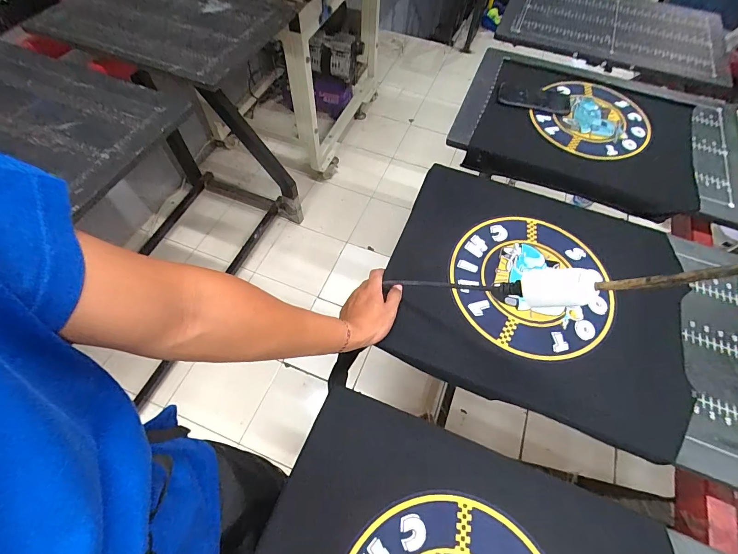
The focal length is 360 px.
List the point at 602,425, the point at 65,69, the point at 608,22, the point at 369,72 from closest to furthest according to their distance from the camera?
the point at 602,425 < the point at 65,69 < the point at 608,22 < the point at 369,72

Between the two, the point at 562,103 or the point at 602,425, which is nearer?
the point at 602,425

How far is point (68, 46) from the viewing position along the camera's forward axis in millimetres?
992

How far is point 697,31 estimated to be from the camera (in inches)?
39.18

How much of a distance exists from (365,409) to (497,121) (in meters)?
0.67

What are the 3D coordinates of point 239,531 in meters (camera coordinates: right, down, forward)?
(-0.178, 0.351, 0.493)

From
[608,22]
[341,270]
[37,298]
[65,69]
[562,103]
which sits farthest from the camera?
[341,270]

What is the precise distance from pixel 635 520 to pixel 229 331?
0.53 m

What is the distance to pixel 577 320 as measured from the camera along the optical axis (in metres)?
0.56

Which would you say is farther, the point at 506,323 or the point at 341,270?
the point at 341,270

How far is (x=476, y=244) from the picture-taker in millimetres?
635

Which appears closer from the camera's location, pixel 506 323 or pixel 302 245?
pixel 506 323

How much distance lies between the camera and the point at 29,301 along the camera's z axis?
0.694 ft

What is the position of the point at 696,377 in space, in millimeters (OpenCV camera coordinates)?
(480, 147, 524)

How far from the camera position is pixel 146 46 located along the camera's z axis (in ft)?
3.36

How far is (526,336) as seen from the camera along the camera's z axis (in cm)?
54.9

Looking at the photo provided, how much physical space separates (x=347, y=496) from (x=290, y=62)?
149.2 centimetres

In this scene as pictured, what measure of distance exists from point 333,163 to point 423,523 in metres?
1.88

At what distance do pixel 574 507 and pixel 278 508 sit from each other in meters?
0.37

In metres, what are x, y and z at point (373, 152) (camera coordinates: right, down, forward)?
(0.029, -0.754, 2.168)

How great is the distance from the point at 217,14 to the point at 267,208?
0.93 meters

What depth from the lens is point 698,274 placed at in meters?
0.27

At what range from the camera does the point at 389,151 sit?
6.953 ft
